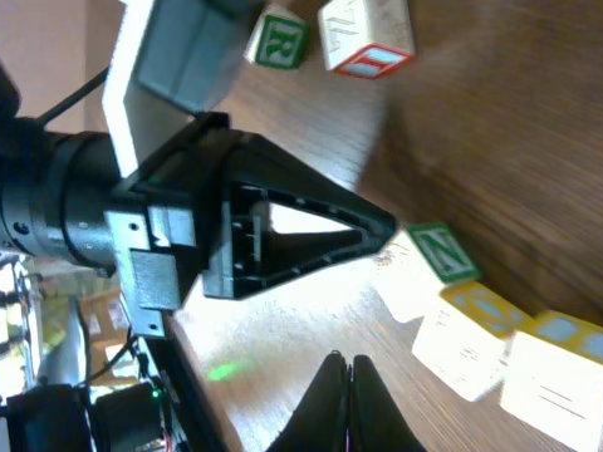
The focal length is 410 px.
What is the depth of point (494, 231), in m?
0.170
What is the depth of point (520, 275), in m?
0.163
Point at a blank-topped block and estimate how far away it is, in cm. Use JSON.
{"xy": [462, 343], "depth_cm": 15.1}
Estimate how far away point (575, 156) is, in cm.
14.5
